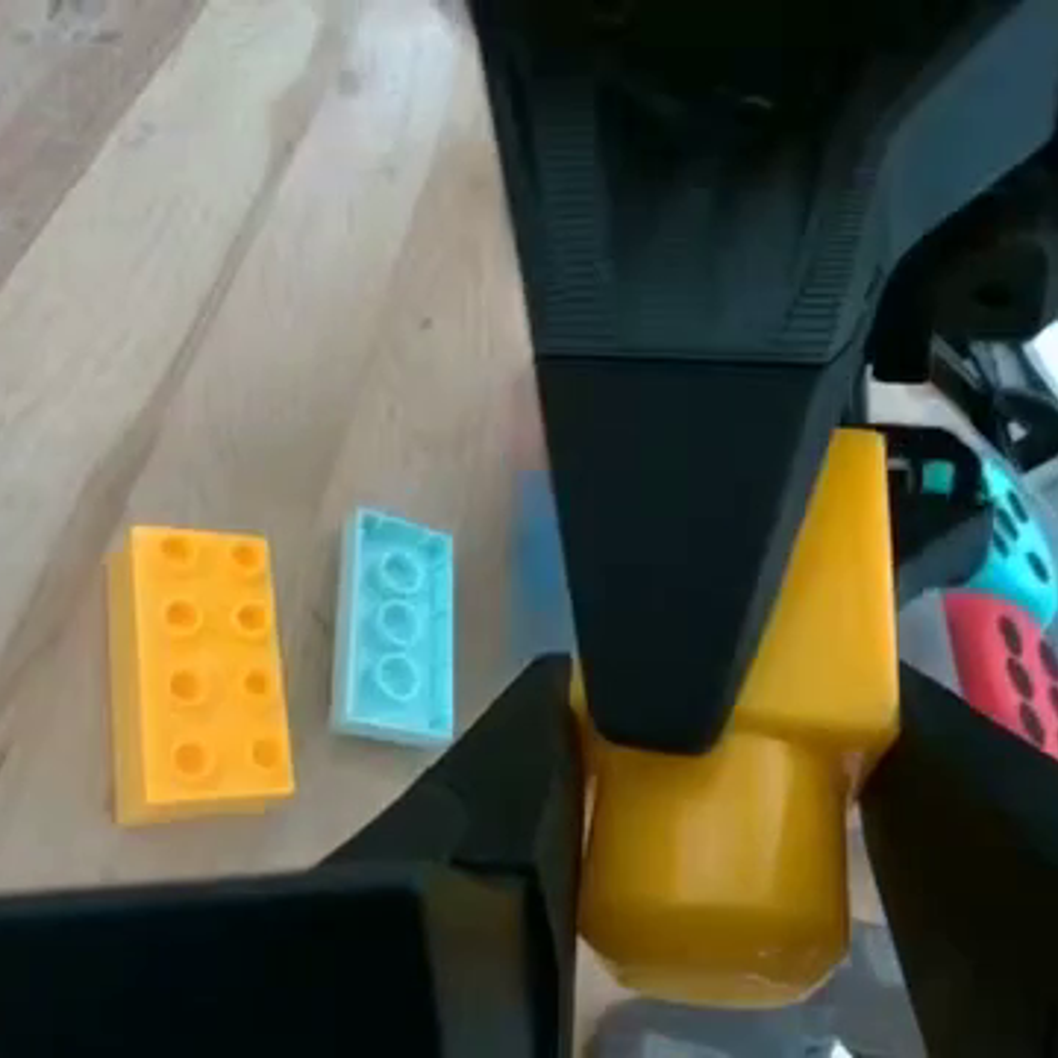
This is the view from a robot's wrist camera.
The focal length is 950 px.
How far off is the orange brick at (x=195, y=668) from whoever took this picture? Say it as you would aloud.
twenty centimetres

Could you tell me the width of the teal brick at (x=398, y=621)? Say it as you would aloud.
three centimetres

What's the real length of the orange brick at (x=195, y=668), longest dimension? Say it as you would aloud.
six centimetres

